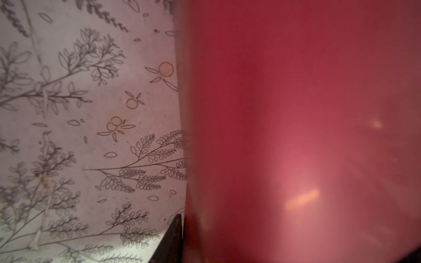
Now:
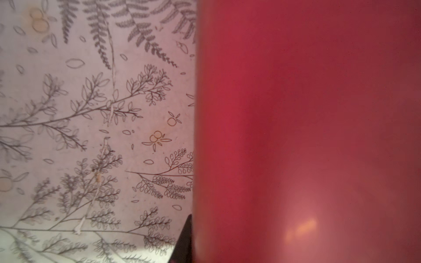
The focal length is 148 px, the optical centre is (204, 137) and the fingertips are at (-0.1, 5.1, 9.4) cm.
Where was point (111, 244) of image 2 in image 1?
[82, 251]
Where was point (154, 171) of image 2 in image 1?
[120, 164]
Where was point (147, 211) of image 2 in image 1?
[119, 209]
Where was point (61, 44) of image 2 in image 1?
out of view
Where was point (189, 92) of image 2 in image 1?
[148, 65]
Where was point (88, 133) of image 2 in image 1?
[16, 130]
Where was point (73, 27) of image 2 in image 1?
out of view
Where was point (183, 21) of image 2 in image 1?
out of view
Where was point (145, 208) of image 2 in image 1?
[116, 206]
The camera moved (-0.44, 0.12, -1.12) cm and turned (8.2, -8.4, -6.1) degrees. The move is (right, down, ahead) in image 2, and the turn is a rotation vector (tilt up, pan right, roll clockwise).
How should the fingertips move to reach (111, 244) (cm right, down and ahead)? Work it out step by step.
Same point in image 1: (82, 251)
Lens distortion: small
Without the rotation = (82, 251) rotated by (-8.2, 8.4, 6.1) degrees = (91, 260)
Disparity in x = 91 - 111 = -20 px
Pixels from centre = 91 - 204 = -113 px
Depth = (focal length * move right - pixels from centre * move ahead) / disparity = (148 * (-0.44) - (-113) * (-1.12)) / (-20) = (-65.12 - 126.56) / (-20) = -191.68 / (-20) = 9.6 cm
Right of the camera ~ -6.0 cm
Down from the camera ~ 6.5 cm
From the fingertips = (right, down, depth) - fingertips = (-6.0, 6.5, 9.6) - (-0.1, 5.1, 9.4) = (-5.9, 1.4, 0.2) cm
Between the fingers? no
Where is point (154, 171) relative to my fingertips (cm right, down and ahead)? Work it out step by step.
Same point in image 1: (120, 164)
Lens distortion: small
Without the rotation = (120, 164) rotated by (-8.2, 8.4, 6.1) degrees = (141, 176)
Disparity in x = 141 - 154 = -13 px
Pixels from centre = 141 - 204 = -63 px
Depth = (focal length * move right - pixels from centre * move ahead) / disparity = (148 * (-0.44) - (-63) * (-1.12)) / (-13) = (-65.12 - 70.56) / (-13) = -135.68 / (-13) = 10.4 cm
Right of the camera ~ -3.5 cm
Down from the camera ~ 2.2 cm
From the fingertips = (right, down, depth) - fingertips = (-3.5, 2.2, 10.4) - (-0.1, 5.1, 9.4) = (-3.4, -2.9, 1.0) cm
Between the fingers? no
